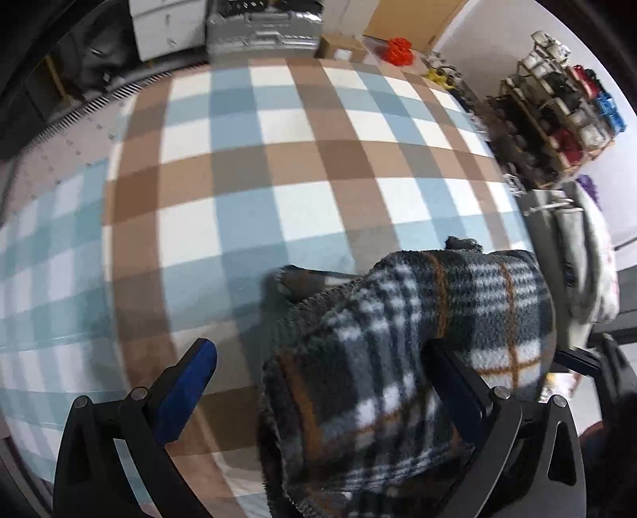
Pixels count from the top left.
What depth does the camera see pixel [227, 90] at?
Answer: approximately 25.7 centimeters
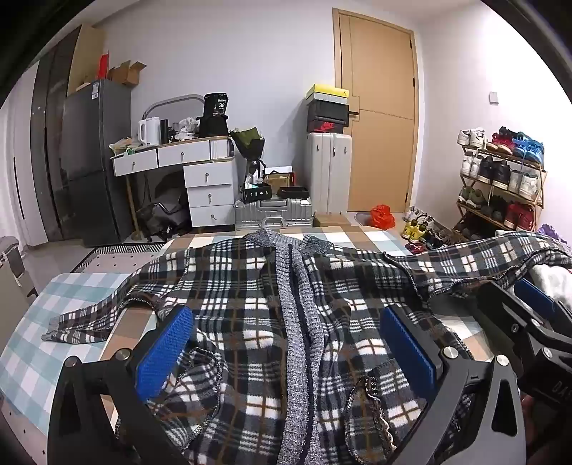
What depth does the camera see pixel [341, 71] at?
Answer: approximately 141.4 centimeters
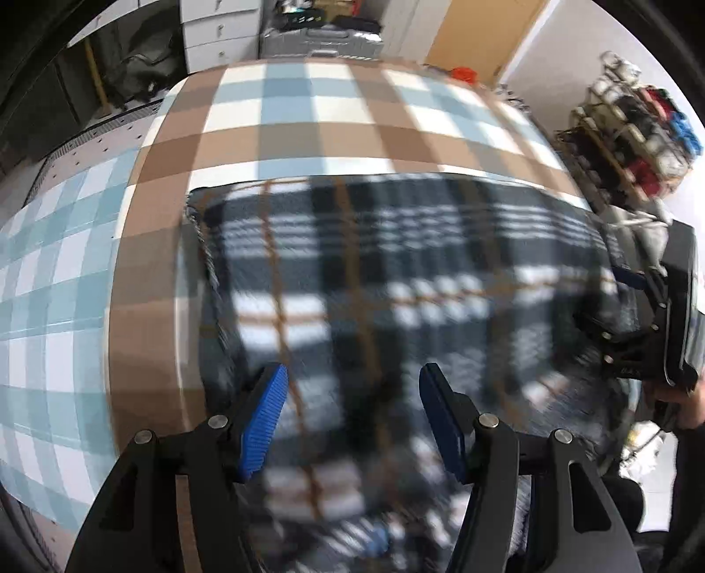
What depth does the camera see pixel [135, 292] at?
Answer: approximately 13.1 centimeters
